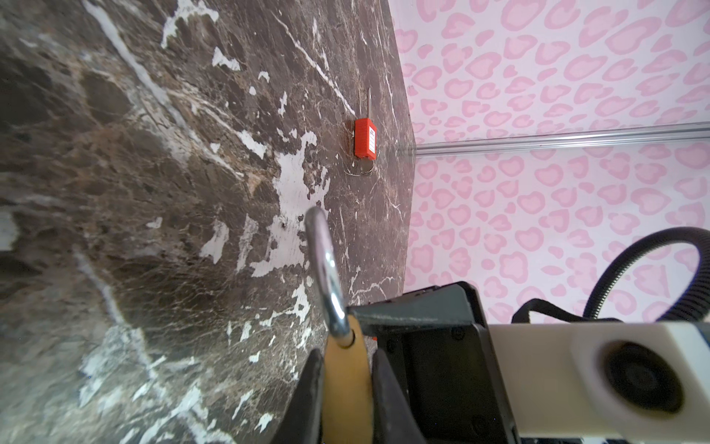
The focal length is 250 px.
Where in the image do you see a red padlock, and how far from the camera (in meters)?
(364,138), 0.338 meters

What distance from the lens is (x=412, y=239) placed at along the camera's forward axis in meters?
0.880

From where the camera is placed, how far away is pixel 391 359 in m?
0.164

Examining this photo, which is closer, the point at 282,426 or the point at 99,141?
the point at 282,426

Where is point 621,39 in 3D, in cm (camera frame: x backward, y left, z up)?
(-51.1, -57.0, 35.1)

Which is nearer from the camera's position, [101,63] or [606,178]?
[101,63]

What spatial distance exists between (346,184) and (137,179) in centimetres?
23.9

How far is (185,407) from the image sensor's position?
13.8 cm

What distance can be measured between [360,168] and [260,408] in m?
0.291

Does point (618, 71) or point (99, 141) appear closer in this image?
point (99, 141)

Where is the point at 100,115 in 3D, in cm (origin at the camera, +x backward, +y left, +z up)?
(-10.0, 9.8, 4.0)

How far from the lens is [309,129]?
241 millimetres

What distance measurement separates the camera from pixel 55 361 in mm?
91

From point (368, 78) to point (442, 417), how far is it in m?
0.403

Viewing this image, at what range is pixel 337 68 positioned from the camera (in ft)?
0.950

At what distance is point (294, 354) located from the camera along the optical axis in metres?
0.235

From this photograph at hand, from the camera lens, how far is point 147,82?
0.115 meters

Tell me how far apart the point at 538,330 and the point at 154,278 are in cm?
19.2
